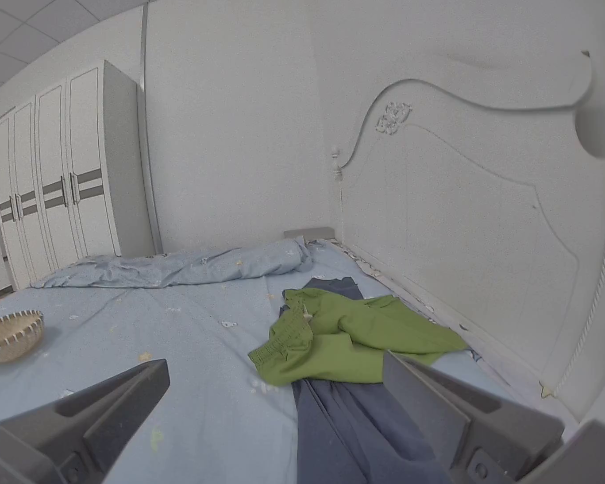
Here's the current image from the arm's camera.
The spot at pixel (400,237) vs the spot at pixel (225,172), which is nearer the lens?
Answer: Measured from the camera, the closer of the spot at pixel (400,237) and the spot at pixel (225,172) is the spot at pixel (400,237).
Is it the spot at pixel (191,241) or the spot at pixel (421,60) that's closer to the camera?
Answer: Of the spot at pixel (191,241) and the spot at pixel (421,60), the shallower in depth is the spot at pixel (421,60).
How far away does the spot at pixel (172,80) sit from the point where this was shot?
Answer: As far as I can tell, the spot at pixel (172,80) is 1.55 m from the camera.
